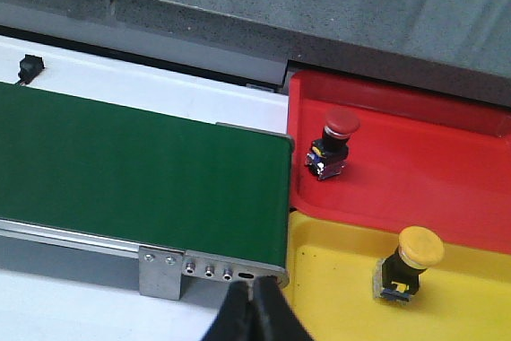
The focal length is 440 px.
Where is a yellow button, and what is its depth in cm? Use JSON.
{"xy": [421, 249], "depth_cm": 35.5}
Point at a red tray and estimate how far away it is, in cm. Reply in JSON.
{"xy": [449, 166], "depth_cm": 55.0}
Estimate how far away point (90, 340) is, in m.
0.343
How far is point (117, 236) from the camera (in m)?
0.326
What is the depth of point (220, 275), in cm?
33.7
